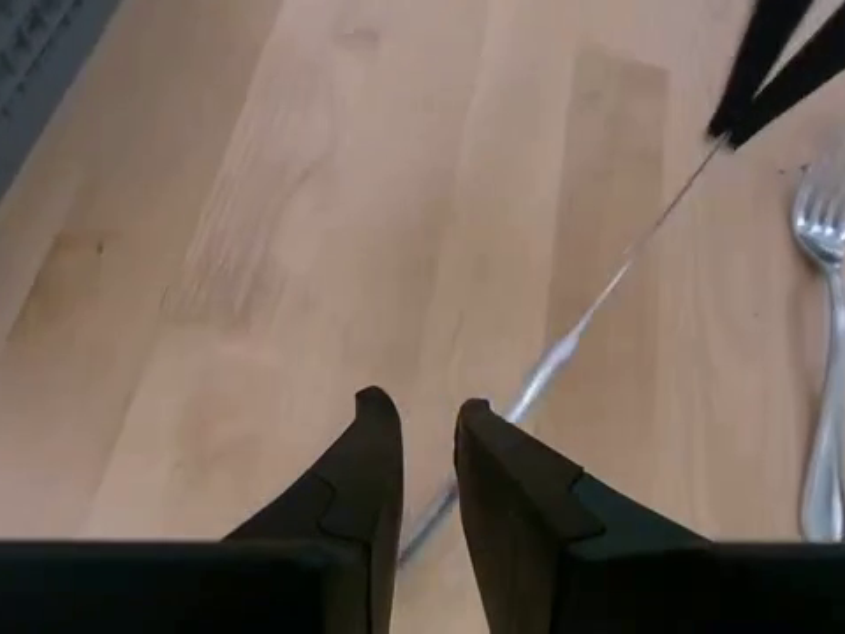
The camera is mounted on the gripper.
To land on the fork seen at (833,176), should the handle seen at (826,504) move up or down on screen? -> Up.
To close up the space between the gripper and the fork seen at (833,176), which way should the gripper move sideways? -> Right.
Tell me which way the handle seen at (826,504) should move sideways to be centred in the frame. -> Left.
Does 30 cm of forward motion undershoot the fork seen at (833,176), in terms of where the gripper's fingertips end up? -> No.
